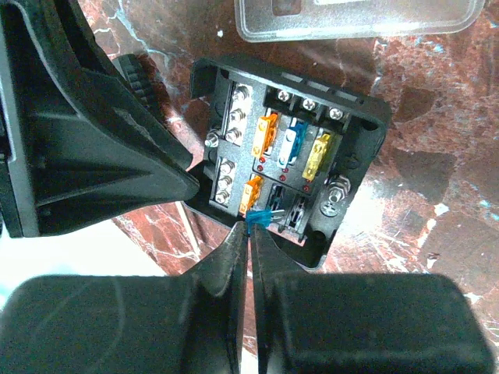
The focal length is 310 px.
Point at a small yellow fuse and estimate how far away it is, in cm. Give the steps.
Position in the image: (320, 148)
Endpoints: (308, 179), (325, 133)
Size in pixels = sqrt((325 - 308)^2 + (179 - 133)^2) = 49 px
Real size ≈ 2.1 cm
Distance from the camera = focal length * real size / size in pixels = 310 * 2.1 / 49 = 13.3 cm
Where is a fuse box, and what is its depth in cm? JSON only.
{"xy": [293, 142], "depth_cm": 13.0}
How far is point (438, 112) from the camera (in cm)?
12.8
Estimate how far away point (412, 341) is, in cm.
2.9
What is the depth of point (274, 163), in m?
0.147
